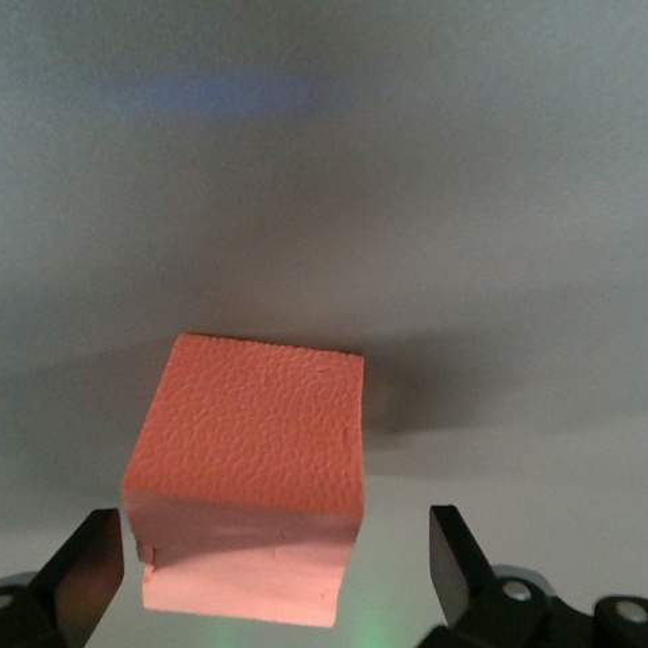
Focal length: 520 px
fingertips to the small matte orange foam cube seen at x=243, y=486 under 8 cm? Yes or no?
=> Yes.
